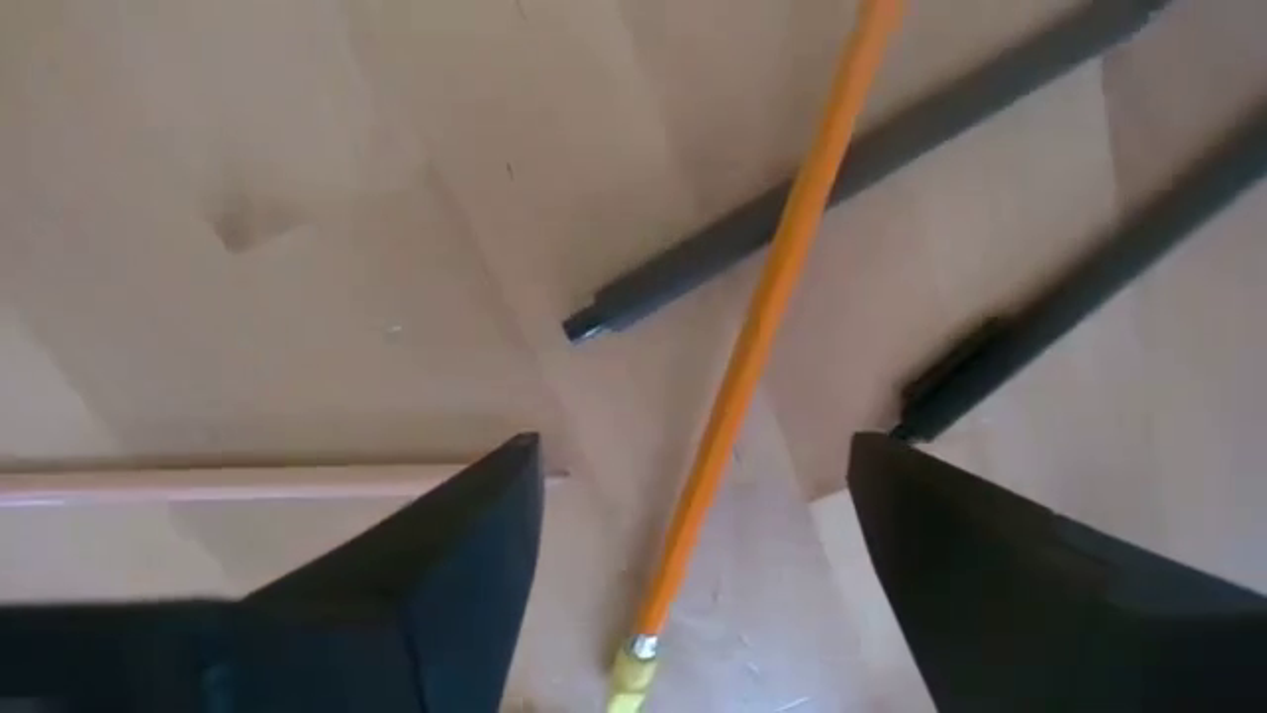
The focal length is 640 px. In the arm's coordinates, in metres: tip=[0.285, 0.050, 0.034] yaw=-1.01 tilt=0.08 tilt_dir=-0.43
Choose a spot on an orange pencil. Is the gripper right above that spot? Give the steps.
Orange pencil: pixel (763, 339)
Spot straight below the gripper: (661, 374)
Gap right in the picture ≈ 0.019 m
Gap up in the picture ≈ 0.014 m
Picture right, in the arm's axes = (cos(yaw), sin(yaw)) = (cos(-1.01), sin(-1.01)) = (0.532, -0.847)
Picture up, in the arm's axes = (-sin(yaw), cos(yaw)) = (0.847, 0.532)
Move = gap right × picture right + gap up × picture up = 0.019 × (0.532, -0.847) + 0.014 × (0.847, 0.532) = (0.022, -0.009) m
New position = tip + move = (0.285, 0.050) + (0.022, -0.009) = (0.307, 0.041) m
Distance to move = √(0.022² + (-0.009)²) = 0.024 m
Lined up (within 0.02 m)? 0.024 ≥ 0.02, so no
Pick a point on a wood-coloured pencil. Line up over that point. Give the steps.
Wood-coloured pencil: pixel (238, 482)
Spot straight below the gripper: (661, 374)
Gap right in the picture ≈ -0.101 m
Gap up in the picture ≈ -0.024 m
Picture right, in the arm's axes = (cos(yaw), sin(yaw)) = (cos(-1.01), sin(-1.01)) = (0.532, -0.847)
Picture up, in the arm's axes = (-sin(yaw), cos(yaw)) = (0.847, 0.532)
Move = gap right × picture right + gap up × picture up = -0.101 × (0.532, -0.847) + (-0.024) × (0.847, 0.532) = (-0.074, 0.073) m
New position = tip + move = (0.285, 0.050) + (-0.074, 0.073) = (0.211, 0.123) m
Distance to move = √((-0.074)² + 0.073²) = 0.104 m
Lined up before moving (within 0.02 m)? 0.104 ≥ 0.02, so no
